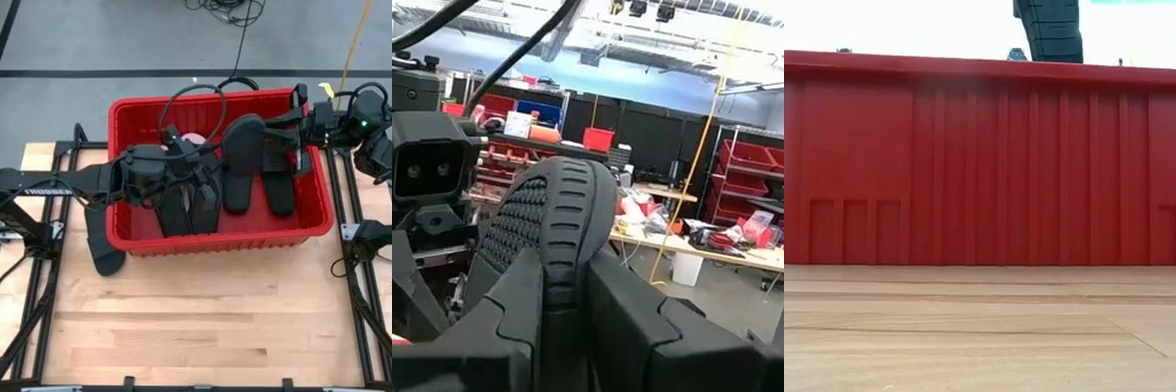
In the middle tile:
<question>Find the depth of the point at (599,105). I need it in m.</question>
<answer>The depth is 5.18m.</answer>
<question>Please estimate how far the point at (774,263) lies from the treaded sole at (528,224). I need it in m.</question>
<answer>About 2.70m, straight-line.</answer>
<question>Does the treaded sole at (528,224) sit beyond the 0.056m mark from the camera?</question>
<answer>yes</answer>
